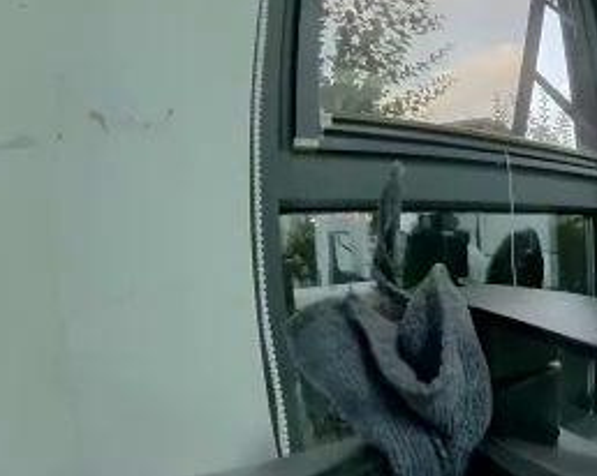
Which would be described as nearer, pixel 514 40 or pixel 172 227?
pixel 172 227

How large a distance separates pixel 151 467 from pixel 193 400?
0.139 feet

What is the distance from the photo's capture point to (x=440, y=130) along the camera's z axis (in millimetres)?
504

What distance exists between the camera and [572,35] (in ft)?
2.058

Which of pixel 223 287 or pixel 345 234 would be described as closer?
pixel 223 287

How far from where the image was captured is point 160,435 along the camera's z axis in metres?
0.165

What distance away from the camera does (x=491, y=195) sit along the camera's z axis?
0.515 metres

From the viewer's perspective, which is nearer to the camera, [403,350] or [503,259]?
[403,350]

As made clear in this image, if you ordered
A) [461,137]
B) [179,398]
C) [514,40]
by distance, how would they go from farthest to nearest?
1. [514,40]
2. [461,137]
3. [179,398]

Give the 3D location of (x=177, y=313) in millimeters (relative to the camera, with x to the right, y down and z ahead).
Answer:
(-58, 34, 172)

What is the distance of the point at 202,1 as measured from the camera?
18.4 centimetres

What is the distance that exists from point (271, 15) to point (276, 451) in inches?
17.71

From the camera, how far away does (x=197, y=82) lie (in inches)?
7.12

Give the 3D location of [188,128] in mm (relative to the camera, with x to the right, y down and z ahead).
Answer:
(-55, -53, 179)

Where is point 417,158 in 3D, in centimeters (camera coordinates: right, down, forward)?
(16.9, -12.2, 49.5)

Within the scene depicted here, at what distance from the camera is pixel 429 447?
0.258ft

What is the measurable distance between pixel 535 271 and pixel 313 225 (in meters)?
0.504

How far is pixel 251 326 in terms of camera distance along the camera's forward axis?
178 millimetres

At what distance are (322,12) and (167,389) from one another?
1.919 ft

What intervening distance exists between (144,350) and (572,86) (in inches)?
36.97

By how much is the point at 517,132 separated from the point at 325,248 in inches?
17.52

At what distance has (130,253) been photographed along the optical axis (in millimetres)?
171

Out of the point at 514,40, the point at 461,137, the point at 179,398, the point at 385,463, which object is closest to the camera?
the point at 385,463
